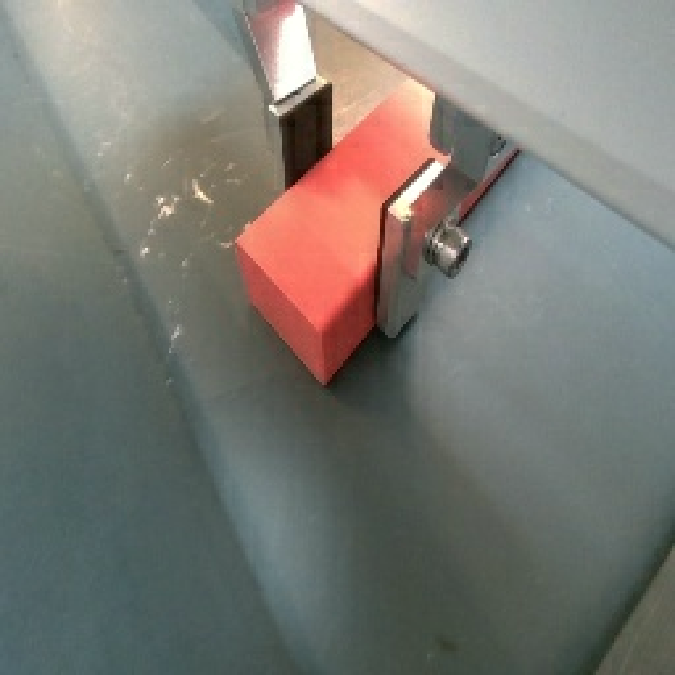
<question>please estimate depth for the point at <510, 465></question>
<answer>That's 0.126 m.</answer>
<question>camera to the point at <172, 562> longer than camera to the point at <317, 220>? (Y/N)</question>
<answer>N</answer>
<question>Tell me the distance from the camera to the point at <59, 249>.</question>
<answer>0.133 m from the camera.</answer>
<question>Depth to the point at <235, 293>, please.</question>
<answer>Approximately 0.153 m.</answer>
